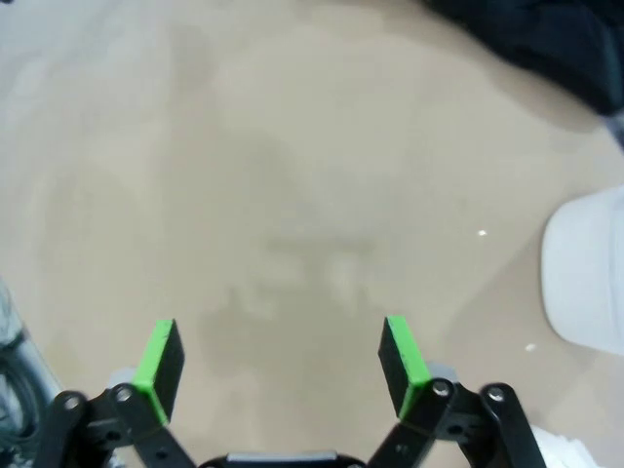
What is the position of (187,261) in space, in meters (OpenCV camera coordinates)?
(-0.098, 0.015, 0.268)

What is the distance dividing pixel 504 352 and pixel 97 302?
0.351 meters

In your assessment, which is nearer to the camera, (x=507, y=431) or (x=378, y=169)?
(x=507, y=431)

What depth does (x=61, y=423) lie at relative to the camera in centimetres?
7.0

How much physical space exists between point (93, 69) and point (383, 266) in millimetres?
341

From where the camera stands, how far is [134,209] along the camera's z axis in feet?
0.890

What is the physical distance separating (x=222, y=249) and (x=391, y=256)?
0.129 metres

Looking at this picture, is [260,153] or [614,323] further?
[260,153]

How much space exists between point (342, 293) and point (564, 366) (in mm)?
222

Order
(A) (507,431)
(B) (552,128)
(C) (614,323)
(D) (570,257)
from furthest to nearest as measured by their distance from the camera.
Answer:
(B) (552,128) > (D) (570,257) > (C) (614,323) > (A) (507,431)

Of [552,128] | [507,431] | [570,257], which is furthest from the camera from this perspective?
[552,128]

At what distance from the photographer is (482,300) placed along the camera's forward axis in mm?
260

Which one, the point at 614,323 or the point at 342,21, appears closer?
the point at 614,323

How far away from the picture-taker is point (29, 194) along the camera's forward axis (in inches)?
10.83

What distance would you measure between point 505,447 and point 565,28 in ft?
1.099

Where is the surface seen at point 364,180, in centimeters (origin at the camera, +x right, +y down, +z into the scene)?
(4.0, -4.8, 26.9)

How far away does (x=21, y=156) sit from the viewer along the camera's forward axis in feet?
0.913

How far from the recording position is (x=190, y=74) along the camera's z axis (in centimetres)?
27.9

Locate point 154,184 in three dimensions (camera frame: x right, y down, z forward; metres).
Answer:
(-0.132, -0.048, 0.272)

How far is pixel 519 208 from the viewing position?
0.265m

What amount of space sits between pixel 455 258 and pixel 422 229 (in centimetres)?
3.6

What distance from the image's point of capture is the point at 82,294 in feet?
0.877

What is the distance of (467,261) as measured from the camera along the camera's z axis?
0.863 feet
